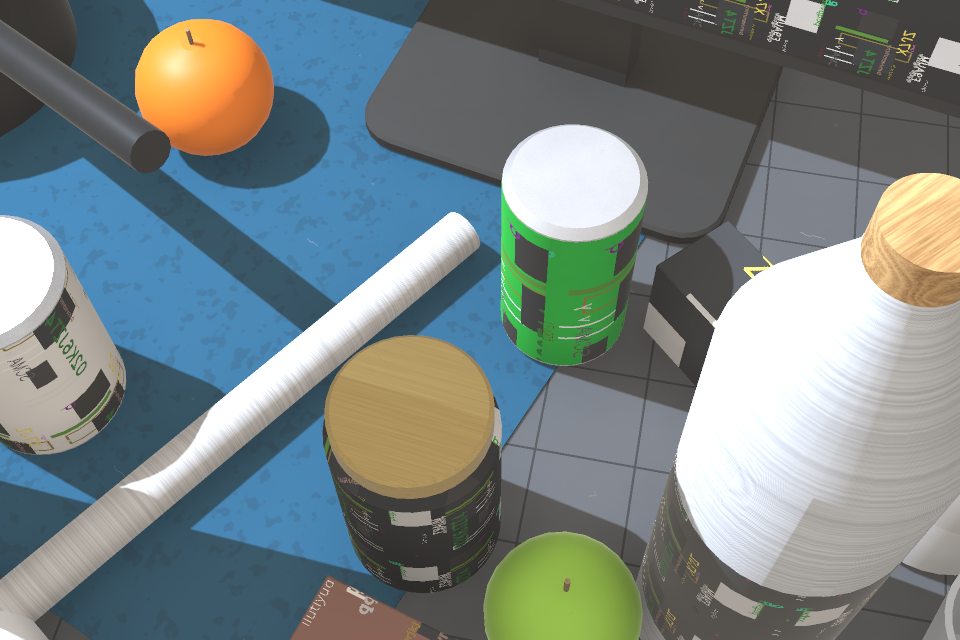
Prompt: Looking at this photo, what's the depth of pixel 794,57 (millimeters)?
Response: Maybe 625mm.

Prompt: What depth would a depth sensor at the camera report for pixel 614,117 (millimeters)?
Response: About 698mm from the camera.

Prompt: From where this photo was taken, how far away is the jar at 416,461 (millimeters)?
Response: The camera is 460mm from the jar at 416,461.

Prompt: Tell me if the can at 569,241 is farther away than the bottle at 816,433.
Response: Yes

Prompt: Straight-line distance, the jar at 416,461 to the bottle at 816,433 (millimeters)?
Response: My estimate is 177mm.

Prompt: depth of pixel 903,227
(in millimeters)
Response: Pixel 903,227 sits about 291mm away.

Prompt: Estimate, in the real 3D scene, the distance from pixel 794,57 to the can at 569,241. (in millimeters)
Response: It's about 192mm.

